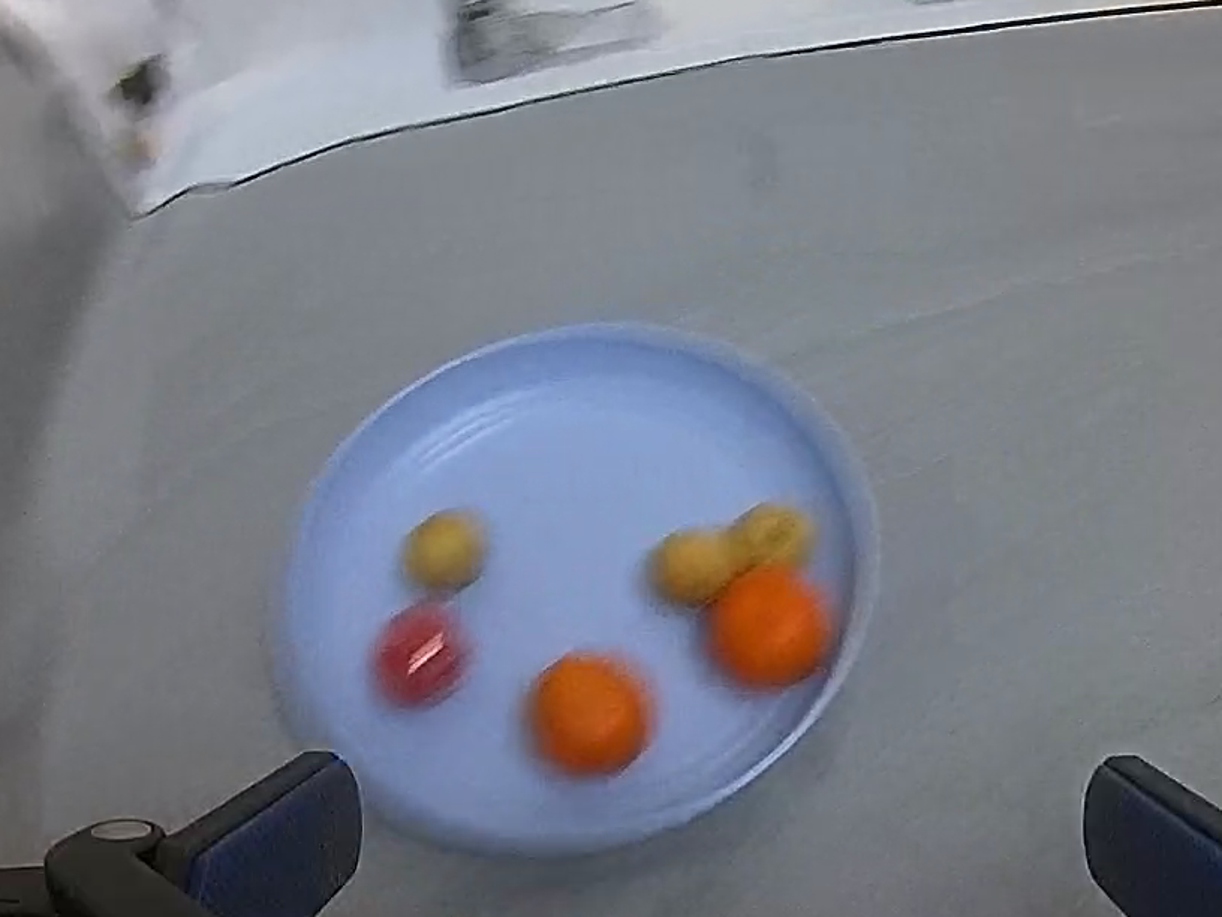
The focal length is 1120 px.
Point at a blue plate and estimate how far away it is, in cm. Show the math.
Location: (839, 486)
Edges: (283, 590), (866, 590)
Apparent span = 866 - 283 = 583 px
Actual span ≈ 20.1 cm
Depth = focal length × actual span / apparent span = 1120 × 20.1 / 583 = 38.6 cm
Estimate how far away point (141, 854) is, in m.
0.091
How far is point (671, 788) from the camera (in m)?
0.339
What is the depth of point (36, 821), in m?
0.329
